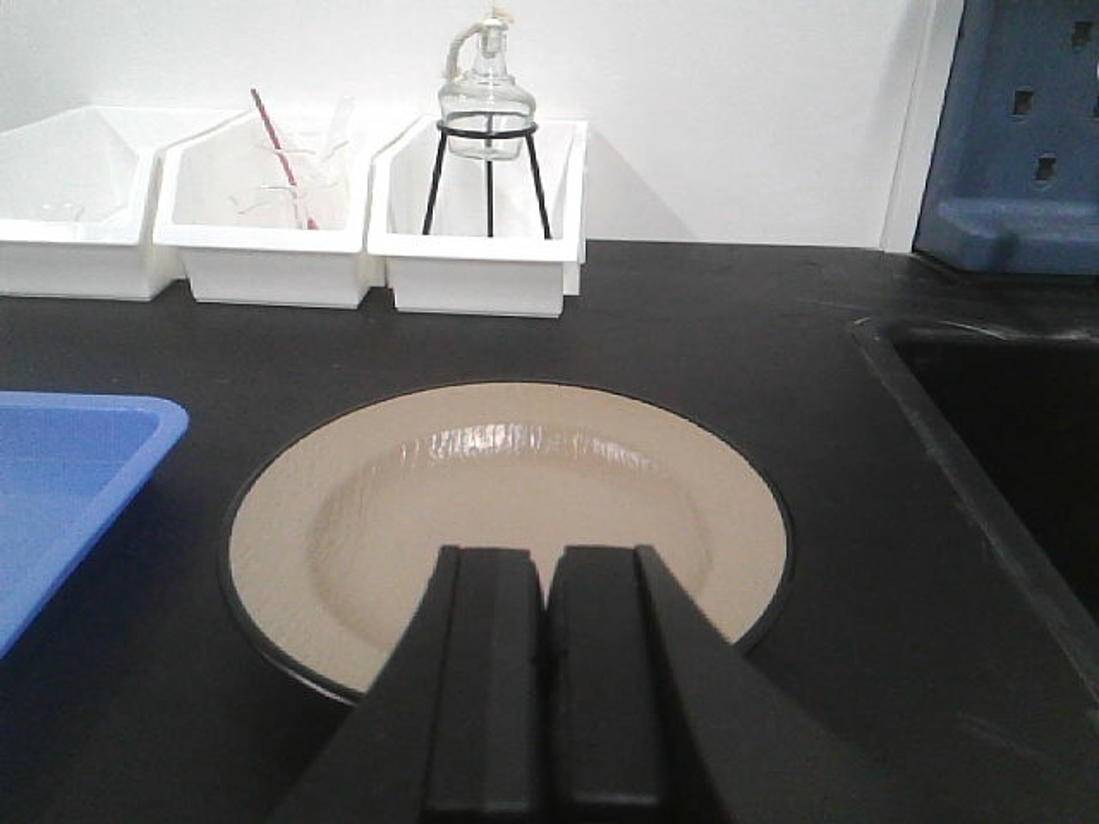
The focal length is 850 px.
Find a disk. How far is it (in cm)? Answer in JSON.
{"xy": [516, 498], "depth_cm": 39.4}
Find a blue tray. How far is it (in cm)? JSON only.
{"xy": [67, 464], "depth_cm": 45.2}
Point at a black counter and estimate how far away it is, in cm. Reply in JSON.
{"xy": [826, 328], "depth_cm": 64.1}
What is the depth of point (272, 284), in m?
0.648
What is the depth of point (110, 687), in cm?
32.2
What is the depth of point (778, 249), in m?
0.809
